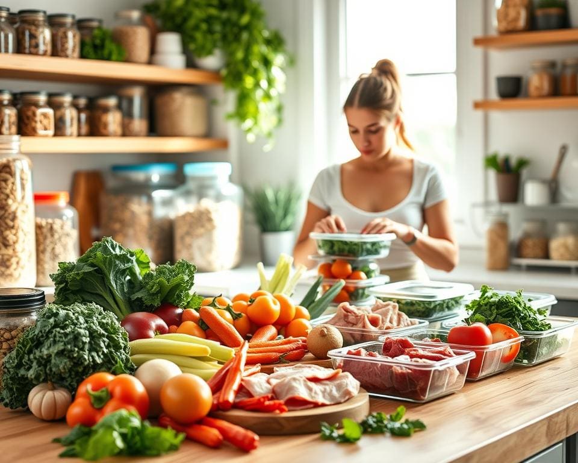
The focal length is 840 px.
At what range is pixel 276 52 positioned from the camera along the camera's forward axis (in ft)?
13.3

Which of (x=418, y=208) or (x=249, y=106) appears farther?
(x=249, y=106)

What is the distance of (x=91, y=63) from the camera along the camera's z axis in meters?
3.52

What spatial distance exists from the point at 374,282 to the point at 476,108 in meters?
1.60

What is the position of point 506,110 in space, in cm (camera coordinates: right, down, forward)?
(95, -53, 369)

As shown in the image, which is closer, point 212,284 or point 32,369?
point 32,369

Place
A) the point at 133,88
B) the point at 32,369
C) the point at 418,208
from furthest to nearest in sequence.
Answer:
the point at 133,88
the point at 418,208
the point at 32,369

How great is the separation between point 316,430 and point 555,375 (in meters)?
0.64

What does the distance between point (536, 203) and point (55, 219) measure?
77.5 inches

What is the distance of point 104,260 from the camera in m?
1.80

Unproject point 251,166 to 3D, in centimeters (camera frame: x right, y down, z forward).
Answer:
(-20, -34, 437)

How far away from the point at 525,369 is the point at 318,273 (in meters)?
0.67

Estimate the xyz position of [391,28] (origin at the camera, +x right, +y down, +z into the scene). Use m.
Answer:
(0.49, -0.98, 4.05)

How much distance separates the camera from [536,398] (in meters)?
1.61

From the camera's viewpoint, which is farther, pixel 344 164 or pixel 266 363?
pixel 344 164

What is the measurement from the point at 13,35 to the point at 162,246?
111 cm

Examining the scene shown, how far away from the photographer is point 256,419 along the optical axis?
1400 mm

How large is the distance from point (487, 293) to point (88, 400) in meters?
1.04

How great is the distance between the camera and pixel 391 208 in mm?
2947

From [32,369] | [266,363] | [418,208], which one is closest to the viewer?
[32,369]

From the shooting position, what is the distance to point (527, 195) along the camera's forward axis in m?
3.59

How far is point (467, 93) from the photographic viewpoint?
3834 mm

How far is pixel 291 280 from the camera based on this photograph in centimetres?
228
